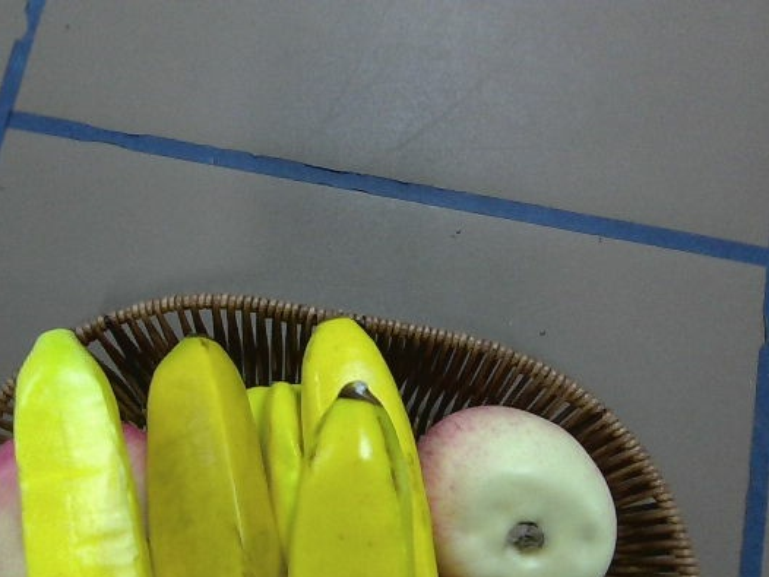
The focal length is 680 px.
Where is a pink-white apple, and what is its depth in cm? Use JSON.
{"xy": [522, 507], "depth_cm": 23.4}
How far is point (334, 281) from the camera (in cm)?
32.9
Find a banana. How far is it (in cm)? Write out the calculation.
Position in the image: (211, 522)
Edges: (150, 530), (273, 513)
Span in the image = sqrt((273 - 150)**2 + (530 - 513)**2) = 124 px
Real span ~ 3.9 cm
Distance = focal length * real span / span in the image = 680 * 3.9 / 124 = 21.4 cm
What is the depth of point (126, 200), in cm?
33.7
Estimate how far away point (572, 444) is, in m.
0.249
